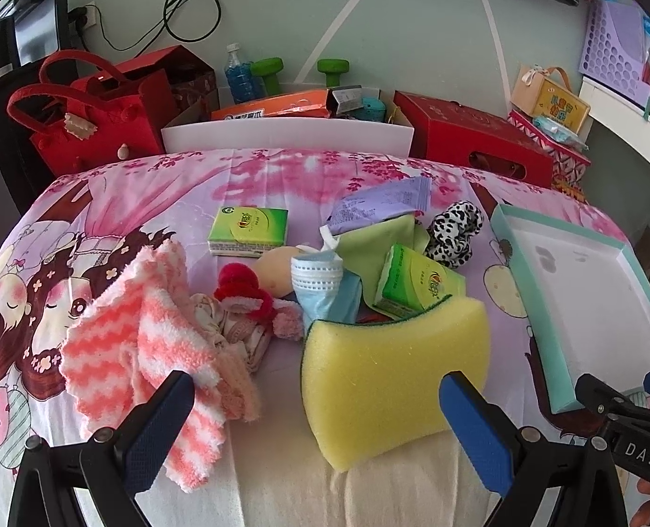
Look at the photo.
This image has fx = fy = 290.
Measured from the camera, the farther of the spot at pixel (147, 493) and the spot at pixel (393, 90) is the spot at pixel (393, 90).
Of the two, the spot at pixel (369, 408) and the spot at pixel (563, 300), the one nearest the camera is the spot at pixel (369, 408).
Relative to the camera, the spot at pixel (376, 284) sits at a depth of 0.200m.
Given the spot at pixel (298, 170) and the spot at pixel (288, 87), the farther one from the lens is the spot at pixel (288, 87).
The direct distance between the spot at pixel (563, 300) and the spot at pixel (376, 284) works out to 0.216m.
